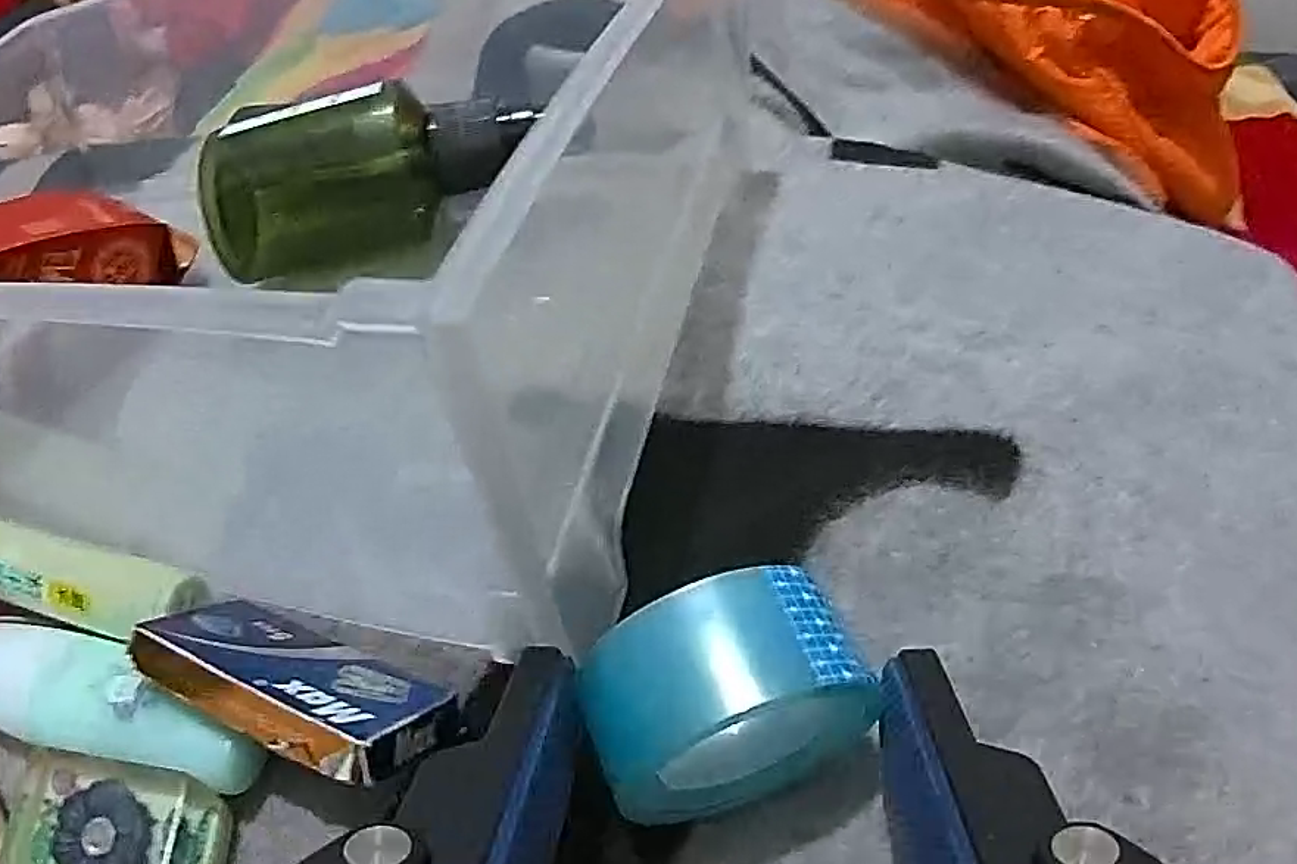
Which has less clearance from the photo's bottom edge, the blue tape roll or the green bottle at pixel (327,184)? the blue tape roll
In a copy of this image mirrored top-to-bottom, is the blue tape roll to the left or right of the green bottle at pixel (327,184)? right
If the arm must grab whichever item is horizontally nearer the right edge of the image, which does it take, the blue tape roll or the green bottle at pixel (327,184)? the blue tape roll
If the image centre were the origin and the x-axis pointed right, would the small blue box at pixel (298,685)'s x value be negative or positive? negative
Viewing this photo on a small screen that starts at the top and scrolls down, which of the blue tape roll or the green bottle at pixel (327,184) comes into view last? the blue tape roll
